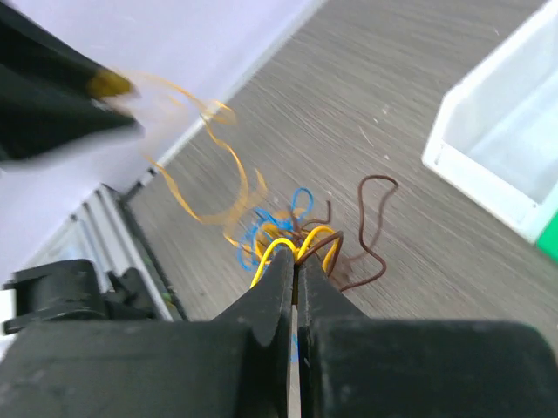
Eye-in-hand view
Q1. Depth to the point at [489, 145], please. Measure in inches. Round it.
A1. about 14 in

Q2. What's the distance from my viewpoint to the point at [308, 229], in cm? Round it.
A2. about 41 cm

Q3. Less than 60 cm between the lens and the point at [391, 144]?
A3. yes

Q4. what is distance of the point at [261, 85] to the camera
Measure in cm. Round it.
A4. about 57 cm

